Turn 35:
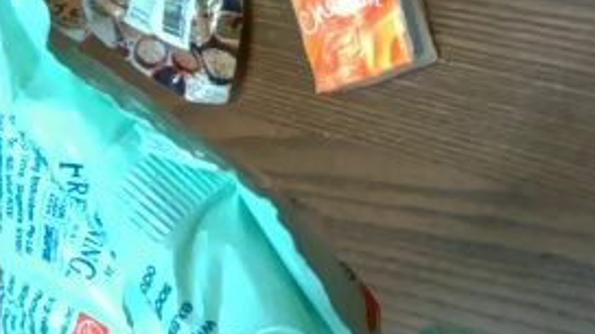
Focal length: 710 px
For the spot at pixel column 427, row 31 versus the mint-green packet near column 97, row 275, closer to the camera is the mint-green packet near column 97, row 275.
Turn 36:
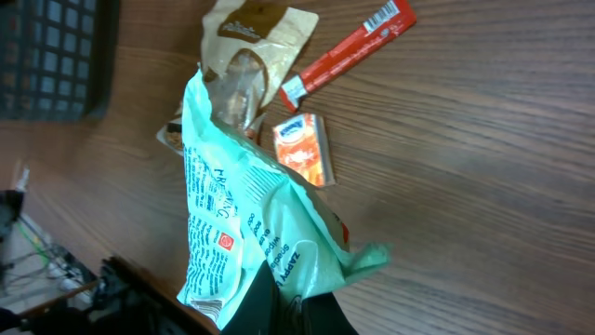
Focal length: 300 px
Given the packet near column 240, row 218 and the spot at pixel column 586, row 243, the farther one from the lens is the spot at pixel column 586, row 243.
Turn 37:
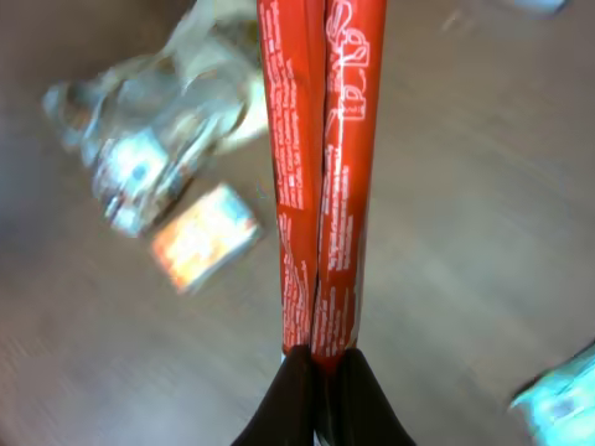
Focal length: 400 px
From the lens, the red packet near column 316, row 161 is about 82 mm away.
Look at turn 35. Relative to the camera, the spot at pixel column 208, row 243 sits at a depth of 86 mm.
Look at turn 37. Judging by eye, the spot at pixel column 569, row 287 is 290 mm from the camera.
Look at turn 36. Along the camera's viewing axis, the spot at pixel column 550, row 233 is 230 mm out.
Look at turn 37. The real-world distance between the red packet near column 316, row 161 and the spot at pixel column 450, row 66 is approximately 321 mm.
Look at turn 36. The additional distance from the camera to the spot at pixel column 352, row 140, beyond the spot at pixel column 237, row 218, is 212 mm.
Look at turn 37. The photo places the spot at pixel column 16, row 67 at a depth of 442 mm.
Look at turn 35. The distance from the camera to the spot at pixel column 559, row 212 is 300 mm.
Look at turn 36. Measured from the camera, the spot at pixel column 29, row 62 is 426 mm away.
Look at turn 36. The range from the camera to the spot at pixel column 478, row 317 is 254 mm.
